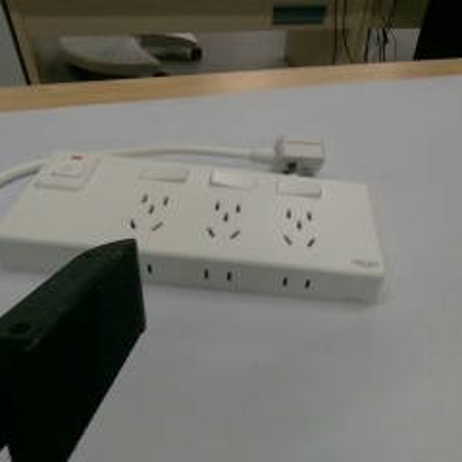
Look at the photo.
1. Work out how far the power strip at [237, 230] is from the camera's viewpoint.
Roughly 0.241 metres.
